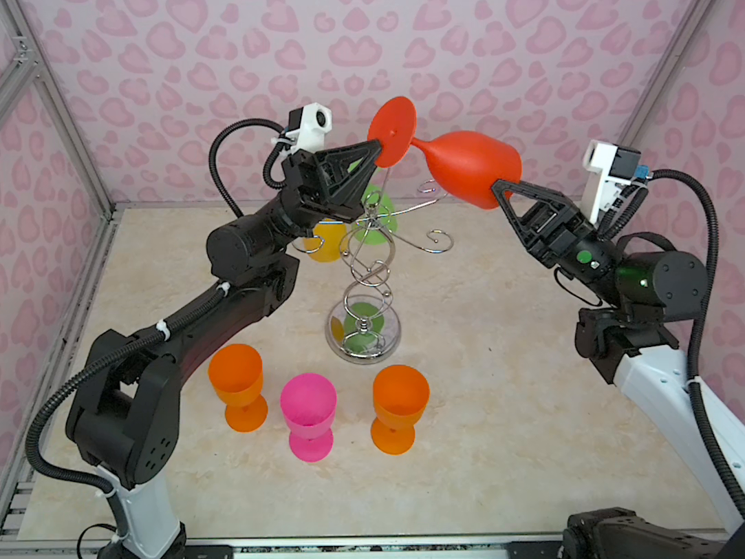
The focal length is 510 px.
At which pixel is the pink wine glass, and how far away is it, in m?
(310, 418), 0.730 m
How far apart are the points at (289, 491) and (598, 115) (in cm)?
95.9
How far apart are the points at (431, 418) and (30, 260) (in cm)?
80.3
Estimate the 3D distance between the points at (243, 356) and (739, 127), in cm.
89.5
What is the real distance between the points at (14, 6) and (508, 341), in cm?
106.9
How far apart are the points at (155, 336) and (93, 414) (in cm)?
9.1
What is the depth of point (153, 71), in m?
1.00
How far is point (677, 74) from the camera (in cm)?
97.0
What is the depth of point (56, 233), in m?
1.07
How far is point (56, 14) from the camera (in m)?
0.91
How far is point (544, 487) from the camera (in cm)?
82.8
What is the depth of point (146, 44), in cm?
95.9
